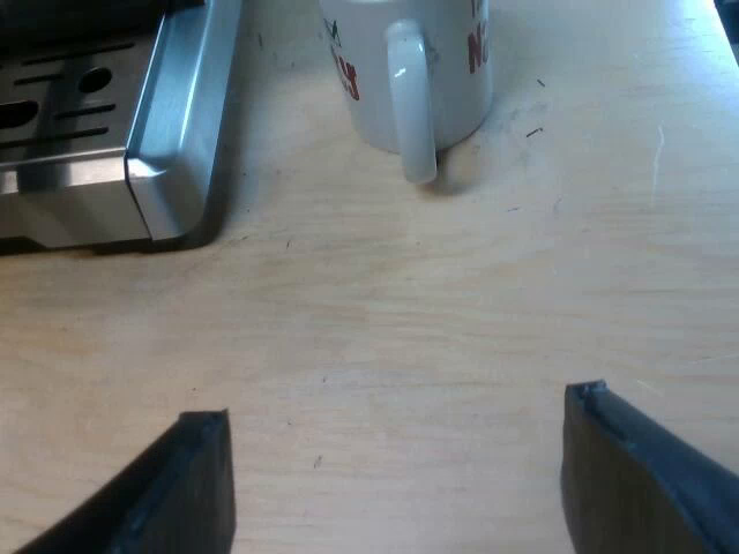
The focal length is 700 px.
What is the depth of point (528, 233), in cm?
33.9
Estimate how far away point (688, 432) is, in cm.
27.6
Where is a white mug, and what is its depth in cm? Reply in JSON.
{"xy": [404, 69], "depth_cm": 30.3}
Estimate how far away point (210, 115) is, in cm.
37.5
